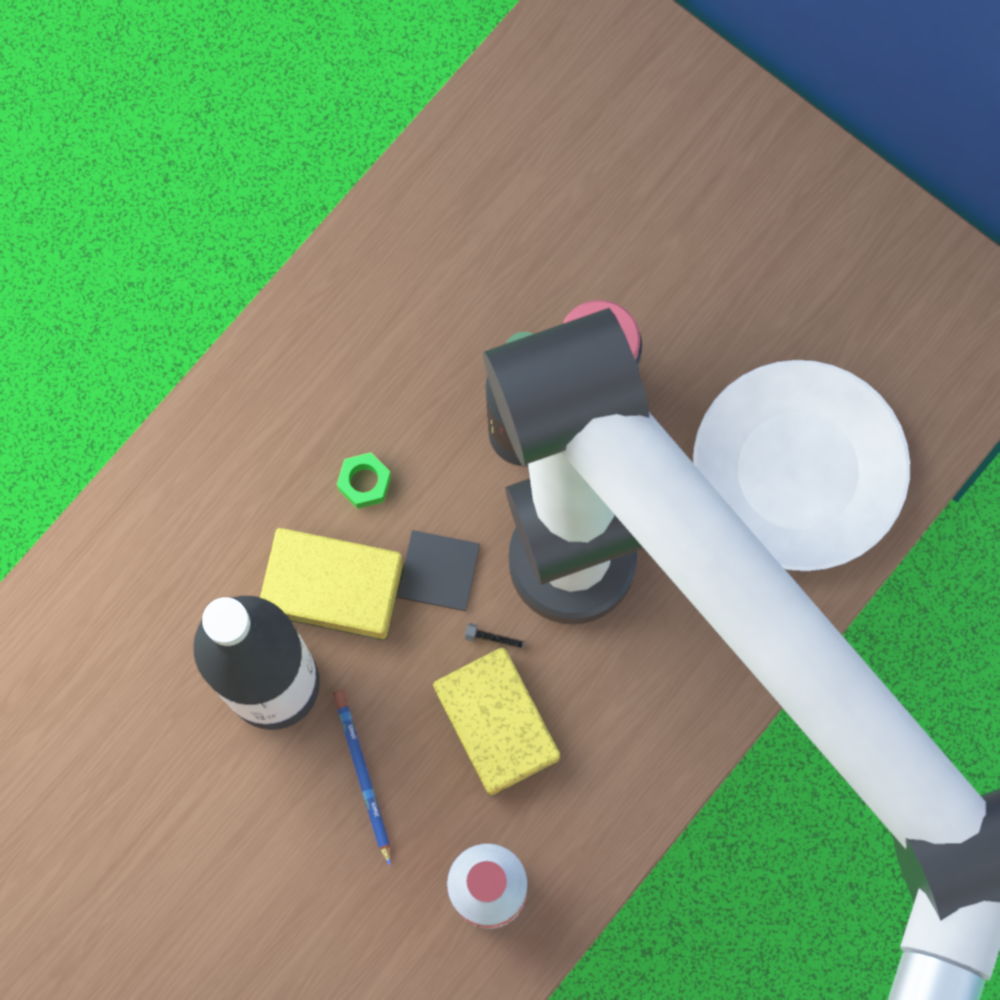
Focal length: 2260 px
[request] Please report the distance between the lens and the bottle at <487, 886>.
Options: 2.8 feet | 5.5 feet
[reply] 5.5 feet
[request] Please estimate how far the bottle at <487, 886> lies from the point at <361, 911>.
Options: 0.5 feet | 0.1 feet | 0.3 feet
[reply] 0.5 feet
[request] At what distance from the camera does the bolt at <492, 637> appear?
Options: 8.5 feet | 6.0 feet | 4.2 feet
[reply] 6.0 feet
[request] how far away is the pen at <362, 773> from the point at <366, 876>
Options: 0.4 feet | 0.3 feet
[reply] 0.3 feet
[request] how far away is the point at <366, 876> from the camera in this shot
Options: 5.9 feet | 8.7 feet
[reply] 5.9 feet
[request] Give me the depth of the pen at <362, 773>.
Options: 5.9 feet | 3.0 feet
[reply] 5.9 feet
